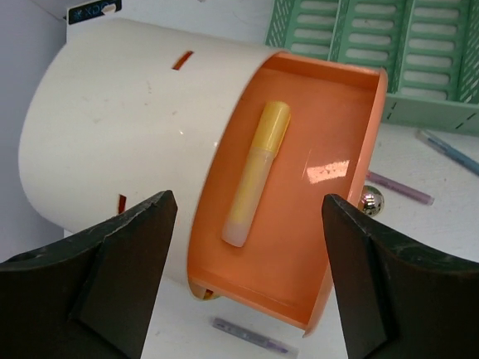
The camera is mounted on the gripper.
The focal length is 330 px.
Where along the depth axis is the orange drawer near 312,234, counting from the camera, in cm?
24.3
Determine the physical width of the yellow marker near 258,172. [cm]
2.0
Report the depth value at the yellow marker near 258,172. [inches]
10.0
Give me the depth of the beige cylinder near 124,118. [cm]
22.3
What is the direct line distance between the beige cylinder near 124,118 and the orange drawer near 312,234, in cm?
15.8
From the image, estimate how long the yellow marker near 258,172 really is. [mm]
117
